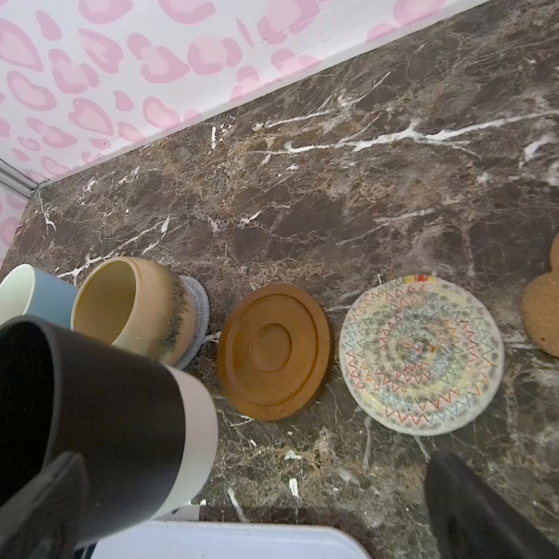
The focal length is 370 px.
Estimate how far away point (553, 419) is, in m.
0.215
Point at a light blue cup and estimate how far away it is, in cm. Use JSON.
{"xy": [35, 291], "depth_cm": 37.6}
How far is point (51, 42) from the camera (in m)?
0.507
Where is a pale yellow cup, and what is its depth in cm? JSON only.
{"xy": [135, 309], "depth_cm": 30.4}
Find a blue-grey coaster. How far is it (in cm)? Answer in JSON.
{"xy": [201, 330], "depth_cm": 37.3}
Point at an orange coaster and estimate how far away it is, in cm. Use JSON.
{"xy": [275, 344], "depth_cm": 32.2}
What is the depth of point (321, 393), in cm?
29.1
